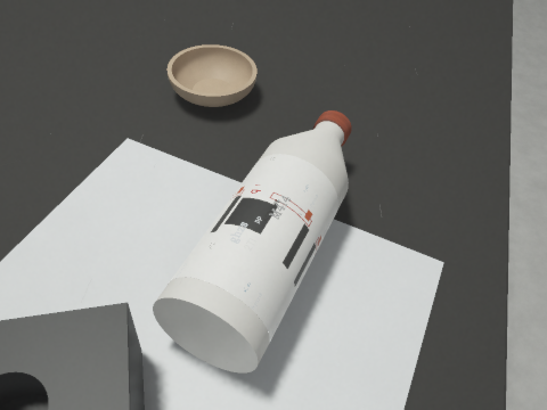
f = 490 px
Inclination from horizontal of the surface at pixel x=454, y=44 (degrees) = 0
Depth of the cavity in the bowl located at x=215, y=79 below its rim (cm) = 2.5
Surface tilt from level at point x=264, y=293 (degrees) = 43
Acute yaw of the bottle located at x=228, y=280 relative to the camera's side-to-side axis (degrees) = 65
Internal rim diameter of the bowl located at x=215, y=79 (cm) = 7.8
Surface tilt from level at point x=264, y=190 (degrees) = 13
